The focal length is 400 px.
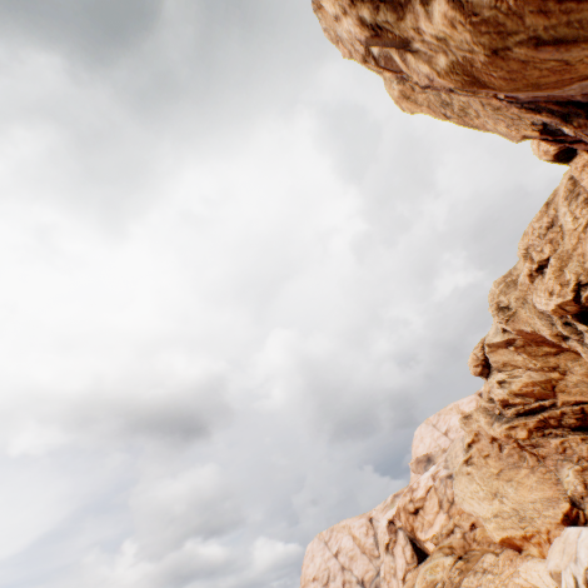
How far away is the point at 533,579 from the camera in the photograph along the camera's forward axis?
38.6 m

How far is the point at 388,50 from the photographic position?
7.46 meters

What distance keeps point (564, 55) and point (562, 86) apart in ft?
2.14

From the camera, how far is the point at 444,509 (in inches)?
2413

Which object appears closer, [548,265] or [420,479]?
[548,265]

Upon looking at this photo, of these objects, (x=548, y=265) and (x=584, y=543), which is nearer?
(x=548, y=265)

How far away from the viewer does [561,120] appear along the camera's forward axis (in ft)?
31.2

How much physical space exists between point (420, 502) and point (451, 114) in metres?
65.9

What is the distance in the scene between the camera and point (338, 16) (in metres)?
6.97

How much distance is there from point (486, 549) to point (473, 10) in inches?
2439

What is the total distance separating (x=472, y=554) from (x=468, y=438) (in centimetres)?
1654

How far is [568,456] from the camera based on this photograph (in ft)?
111

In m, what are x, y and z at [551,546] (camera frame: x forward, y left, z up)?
(36.70, -25.86, -25.29)

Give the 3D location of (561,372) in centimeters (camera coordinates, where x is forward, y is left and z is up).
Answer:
(3144, -2250, -661)

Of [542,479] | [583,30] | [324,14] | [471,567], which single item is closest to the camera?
[583,30]

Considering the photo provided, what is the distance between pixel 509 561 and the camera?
42.0 meters

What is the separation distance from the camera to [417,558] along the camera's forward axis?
6508 centimetres

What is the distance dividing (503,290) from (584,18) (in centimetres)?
2986

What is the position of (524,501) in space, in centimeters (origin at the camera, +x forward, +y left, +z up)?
(4004, -2505, -2240)

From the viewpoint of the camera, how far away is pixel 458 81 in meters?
5.99

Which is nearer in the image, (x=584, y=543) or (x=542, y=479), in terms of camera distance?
(x=584, y=543)

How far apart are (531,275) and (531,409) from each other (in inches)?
741

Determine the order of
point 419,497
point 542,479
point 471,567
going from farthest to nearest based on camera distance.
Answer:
1. point 419,497
2. point 471,567
3. point 542,479
